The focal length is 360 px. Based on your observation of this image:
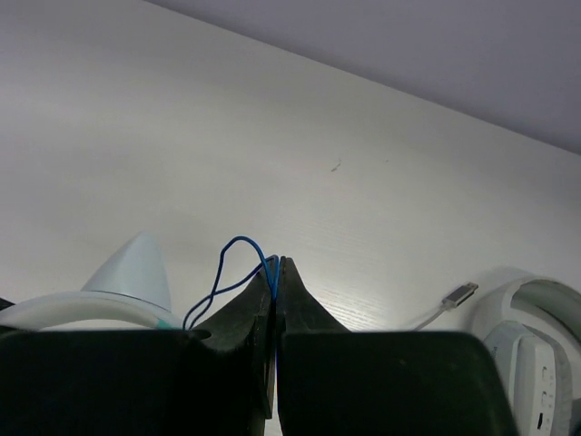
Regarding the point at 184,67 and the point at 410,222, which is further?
the point at 184,67

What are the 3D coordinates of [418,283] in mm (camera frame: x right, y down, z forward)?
(154, 77, 436)

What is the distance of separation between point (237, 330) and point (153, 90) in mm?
480

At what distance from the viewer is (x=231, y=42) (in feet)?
1.794

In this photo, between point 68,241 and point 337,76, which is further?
point 337,76

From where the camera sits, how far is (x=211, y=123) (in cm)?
47.4

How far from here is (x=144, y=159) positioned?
43.2cm

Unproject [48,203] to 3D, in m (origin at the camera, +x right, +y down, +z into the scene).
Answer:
(-0.265, -0.019, 0.386)

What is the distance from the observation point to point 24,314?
177 millimetres

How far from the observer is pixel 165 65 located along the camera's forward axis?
500 millimetres

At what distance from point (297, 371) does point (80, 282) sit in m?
0.396

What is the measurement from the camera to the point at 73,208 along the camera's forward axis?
1.278 ft

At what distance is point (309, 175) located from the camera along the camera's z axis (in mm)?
471

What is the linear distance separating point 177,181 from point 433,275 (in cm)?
33.4

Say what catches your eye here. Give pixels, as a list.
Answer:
- blue cord [238, 240]

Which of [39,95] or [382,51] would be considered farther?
[382,51]

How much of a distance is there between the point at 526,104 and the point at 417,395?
0.661m

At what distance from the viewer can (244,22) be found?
0.550 m
